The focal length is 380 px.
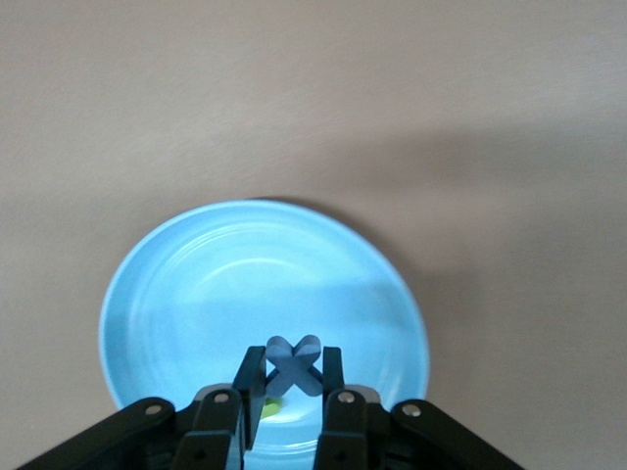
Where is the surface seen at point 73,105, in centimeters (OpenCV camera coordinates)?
(-14.8, -8.2, 22.9)

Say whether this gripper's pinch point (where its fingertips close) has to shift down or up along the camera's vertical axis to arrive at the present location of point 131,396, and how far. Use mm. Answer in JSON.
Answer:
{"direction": "down", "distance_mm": 42}

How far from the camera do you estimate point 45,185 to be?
9.56 inches

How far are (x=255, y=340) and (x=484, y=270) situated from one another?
15.1cm

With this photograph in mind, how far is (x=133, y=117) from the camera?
22.8 centimetres

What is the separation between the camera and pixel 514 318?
0.234 metres

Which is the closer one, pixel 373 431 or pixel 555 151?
pixel 373 431

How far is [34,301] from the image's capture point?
26.3cm

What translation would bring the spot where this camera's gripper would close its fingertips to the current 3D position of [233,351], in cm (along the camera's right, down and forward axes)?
(-4.5, 1.2, 8.7)

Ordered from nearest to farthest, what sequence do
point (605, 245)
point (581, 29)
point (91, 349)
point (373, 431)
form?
point (373, 431) < point (581, 29) < point (605, 245) < point (91, 349)

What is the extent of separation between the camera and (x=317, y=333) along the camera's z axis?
243mm

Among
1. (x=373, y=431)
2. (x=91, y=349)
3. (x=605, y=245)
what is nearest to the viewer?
(x=373, y=431)

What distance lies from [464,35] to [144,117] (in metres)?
0.188

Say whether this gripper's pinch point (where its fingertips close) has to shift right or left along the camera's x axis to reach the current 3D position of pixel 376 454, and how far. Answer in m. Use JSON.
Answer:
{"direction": "right", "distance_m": 0.027}

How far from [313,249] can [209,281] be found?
7.1cm

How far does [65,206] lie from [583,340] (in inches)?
13.36

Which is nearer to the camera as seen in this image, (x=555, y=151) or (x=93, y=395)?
(x=555, y=151)

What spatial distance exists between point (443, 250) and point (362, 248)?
55 millimetres

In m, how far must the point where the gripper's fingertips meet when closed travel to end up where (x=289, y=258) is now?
0.086

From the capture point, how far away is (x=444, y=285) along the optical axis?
23.3 centimetres

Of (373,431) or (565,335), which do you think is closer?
(373,431)

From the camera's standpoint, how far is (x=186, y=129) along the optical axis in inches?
8.92

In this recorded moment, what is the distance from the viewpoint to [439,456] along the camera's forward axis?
9.3cm

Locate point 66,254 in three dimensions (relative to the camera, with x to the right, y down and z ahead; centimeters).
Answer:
(-16.8, 1.0, 25.2)

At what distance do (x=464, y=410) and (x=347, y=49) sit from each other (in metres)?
0.238

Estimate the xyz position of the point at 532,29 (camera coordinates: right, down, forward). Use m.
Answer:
(0.114, -0.110, 0.198)

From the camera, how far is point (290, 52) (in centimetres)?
21.2
